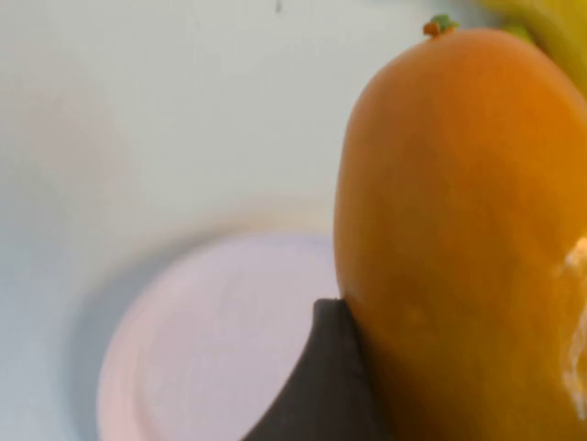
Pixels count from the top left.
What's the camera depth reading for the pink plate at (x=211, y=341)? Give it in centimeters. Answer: That's 28.7 cm.
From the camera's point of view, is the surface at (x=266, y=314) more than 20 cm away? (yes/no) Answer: yes
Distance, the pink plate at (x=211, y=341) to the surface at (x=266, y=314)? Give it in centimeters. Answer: They're about 3.1 cm apart.
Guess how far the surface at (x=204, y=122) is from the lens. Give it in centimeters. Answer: The depth is 28.5 cm.
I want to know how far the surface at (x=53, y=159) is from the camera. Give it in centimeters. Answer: I'd say 28.5 cm.
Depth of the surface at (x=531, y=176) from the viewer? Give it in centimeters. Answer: I'd estimate 8.0 cm.
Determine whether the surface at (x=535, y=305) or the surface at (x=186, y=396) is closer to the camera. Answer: the surface at (x=535, y=305)
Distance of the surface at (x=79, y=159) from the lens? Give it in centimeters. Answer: 28.5 cm, roughly.
